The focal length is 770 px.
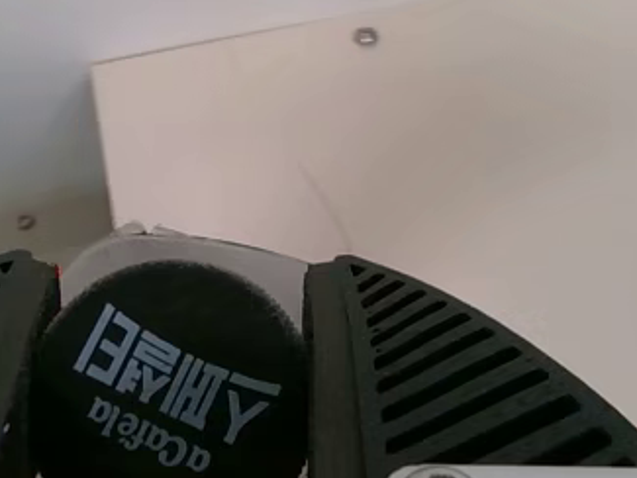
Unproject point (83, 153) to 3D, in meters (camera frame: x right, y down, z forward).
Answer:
(-0.169, -0.061, 0.534)

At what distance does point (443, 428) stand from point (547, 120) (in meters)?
0.40

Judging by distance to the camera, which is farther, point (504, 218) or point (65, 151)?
point (65, 151)

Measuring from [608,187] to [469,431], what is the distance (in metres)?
0.39

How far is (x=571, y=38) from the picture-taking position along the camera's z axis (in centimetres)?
48.1

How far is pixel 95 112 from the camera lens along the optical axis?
44.9 centimetres

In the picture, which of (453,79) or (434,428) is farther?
(453,79)

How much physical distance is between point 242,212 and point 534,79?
19.4cm

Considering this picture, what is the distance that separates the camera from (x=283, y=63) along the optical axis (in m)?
0.46

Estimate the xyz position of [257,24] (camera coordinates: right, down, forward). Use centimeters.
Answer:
(-3.8, -13.2, 46.4)

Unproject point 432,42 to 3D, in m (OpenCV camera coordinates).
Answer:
(0.069, -0.121, 0.475)

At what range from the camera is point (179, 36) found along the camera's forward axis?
0.46 m

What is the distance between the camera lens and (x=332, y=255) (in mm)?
418

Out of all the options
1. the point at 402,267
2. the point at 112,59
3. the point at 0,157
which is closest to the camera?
the point at 402,267

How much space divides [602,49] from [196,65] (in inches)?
9.73

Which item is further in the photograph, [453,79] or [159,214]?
[453,79]

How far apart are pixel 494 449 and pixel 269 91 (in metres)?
0.39

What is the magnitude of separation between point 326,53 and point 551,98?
136mm

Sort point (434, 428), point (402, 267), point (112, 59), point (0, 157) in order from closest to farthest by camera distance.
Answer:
point (434, 428) → point (402, 267) → point (112, 59) → point (0, 157)

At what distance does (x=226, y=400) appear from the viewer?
0.329 feet

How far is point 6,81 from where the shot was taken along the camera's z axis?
44.6cm

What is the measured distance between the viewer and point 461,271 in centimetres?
41.9

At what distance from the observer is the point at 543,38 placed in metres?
0.48
